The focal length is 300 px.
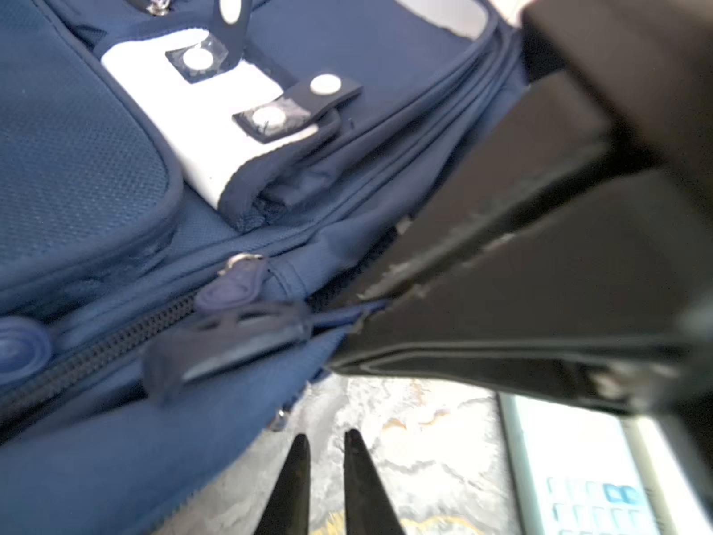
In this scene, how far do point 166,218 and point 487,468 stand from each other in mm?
200

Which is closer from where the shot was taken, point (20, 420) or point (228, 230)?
point (20, 420)

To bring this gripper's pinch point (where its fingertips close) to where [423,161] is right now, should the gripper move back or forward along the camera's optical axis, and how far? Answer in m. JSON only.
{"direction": "forward", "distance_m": 0.042}

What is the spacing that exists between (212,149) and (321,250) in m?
0.05

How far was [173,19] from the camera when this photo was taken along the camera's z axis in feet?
0.43

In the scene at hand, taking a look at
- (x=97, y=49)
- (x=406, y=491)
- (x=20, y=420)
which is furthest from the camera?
(x=406, y=491)

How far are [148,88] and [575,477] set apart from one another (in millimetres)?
276

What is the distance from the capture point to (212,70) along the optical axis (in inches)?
4.97

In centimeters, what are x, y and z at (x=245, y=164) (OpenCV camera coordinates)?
(-3.8, -3.2, 9.8)

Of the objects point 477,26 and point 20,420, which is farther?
point 477,26

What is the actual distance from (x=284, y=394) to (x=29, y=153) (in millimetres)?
102

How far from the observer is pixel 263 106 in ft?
0.39

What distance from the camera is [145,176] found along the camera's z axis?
0.09 meters

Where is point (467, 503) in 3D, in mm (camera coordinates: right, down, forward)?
(58, 117, 163)

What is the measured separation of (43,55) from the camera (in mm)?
108

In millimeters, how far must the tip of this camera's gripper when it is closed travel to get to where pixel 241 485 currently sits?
67

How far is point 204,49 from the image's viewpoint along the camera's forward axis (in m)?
0.13

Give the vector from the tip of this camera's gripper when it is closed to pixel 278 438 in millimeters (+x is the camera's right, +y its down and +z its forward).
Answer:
(-28, 25, 50)

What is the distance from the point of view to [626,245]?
0.04 metres

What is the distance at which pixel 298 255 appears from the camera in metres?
0.10

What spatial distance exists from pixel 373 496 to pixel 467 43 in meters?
0.20

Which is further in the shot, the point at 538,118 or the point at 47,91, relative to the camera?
the point at 47,91

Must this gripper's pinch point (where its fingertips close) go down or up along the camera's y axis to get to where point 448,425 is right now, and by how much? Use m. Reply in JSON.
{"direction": "down", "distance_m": 0.034}

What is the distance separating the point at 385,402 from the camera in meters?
0.17

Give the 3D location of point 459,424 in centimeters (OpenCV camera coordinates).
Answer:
(6.0, 8.7, 18.2)

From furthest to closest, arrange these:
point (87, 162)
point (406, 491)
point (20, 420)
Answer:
point (406, 491), point (87, 162), point (20, 420)

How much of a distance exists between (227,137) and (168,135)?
22 mm
